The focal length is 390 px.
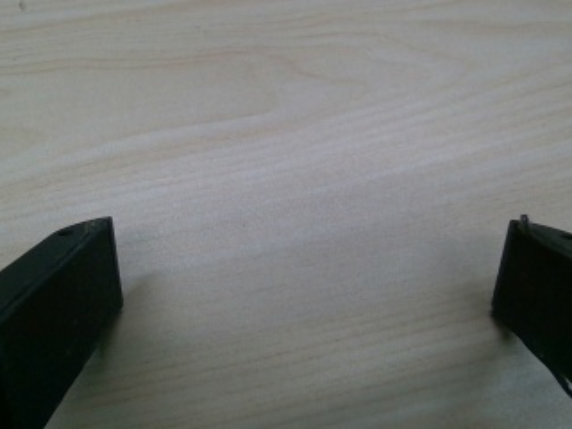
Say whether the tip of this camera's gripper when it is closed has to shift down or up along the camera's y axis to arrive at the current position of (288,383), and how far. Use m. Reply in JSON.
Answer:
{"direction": "down", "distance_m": 0.032}

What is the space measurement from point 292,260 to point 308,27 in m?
0.092

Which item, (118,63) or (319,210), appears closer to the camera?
(319,210)

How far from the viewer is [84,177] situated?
0.115 m

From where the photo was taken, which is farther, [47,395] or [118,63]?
[118,63]

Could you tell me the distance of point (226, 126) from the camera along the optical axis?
0.408 ft

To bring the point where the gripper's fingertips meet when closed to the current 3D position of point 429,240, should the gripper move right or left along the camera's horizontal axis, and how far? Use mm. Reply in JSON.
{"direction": "right", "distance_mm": 34}

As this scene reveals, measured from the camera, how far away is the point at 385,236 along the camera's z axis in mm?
108

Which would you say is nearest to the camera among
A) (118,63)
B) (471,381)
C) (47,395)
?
(47,395)

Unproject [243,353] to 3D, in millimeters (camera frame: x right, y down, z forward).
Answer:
(-10, 34, 94)

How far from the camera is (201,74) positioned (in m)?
0.134

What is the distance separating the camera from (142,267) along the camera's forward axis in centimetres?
10.3

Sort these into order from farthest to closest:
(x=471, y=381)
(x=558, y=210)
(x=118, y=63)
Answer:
(x=118, y=63)
(x=558, y=210)
(x=471, y=381)

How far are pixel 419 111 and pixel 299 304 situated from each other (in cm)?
7.5

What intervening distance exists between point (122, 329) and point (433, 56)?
134 millimetres

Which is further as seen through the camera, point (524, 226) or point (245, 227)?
point (245, 227)

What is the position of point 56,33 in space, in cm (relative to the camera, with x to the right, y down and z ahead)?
(-8.7, -6.9, 14.3)

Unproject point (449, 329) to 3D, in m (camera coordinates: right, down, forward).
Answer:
(0.040, 0.029, 0.097)

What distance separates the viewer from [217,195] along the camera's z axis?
113 millimetres

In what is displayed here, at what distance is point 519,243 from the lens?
2.99 inches

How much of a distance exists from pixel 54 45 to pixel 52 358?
12.4 centimetres

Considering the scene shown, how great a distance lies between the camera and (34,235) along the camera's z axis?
10.7 centimetres

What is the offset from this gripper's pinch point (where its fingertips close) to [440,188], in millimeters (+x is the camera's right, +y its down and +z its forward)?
(40, -15, 1)

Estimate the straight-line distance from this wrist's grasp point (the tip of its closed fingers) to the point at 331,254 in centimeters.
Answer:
1.1

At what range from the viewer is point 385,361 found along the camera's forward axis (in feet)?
0.308

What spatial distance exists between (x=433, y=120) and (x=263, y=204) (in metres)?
0.062

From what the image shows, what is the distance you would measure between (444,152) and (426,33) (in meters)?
0.054
